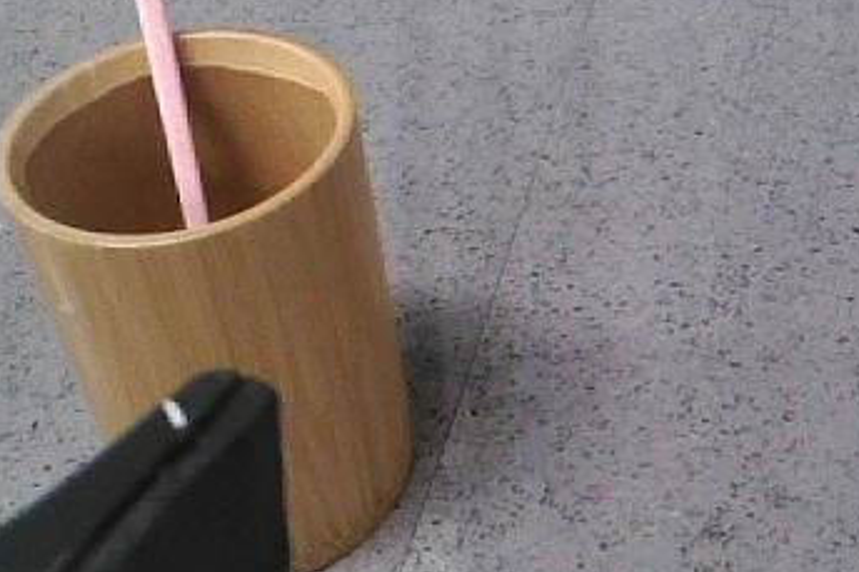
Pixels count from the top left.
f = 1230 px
[request] Which side of the frame should the arm head for if it wants to avoid the cup: left or right?
[reply] Right
[request] To bring the cup to the middle of the view, should the viewport pan right or left?
[reply] Left
